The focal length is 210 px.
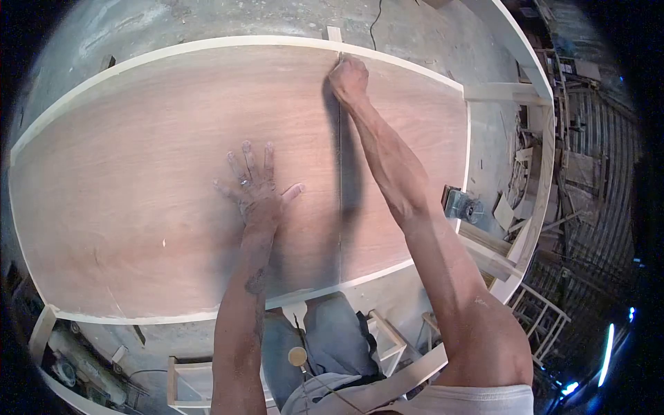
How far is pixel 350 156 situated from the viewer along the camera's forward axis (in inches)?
18.20

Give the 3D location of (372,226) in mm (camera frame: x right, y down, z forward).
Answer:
(123, 36, 547)

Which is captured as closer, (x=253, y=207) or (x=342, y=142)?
(x=253, y=207)

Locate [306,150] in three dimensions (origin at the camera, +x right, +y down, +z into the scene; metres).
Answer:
(-0.038, -0.126, 0.417)

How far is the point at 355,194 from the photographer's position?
49.9 cm

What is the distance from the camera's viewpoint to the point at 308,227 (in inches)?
18.56

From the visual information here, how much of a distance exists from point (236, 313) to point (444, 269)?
0.814 ft

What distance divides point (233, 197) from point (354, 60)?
344mm

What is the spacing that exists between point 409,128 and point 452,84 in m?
0.331

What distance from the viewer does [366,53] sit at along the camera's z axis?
46.3 centimetres

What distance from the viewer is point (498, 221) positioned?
2.166m

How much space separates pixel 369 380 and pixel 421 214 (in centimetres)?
41.9

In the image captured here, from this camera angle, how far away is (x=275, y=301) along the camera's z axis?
0.518 metres

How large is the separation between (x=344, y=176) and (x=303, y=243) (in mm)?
177

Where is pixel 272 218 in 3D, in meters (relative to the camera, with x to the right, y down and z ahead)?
(-0.091, 0.011, 0.356)

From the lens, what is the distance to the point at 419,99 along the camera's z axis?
485 mm

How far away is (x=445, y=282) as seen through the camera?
0.177 meters

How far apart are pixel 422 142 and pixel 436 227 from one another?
1.269 feet

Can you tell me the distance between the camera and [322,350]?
0.469m
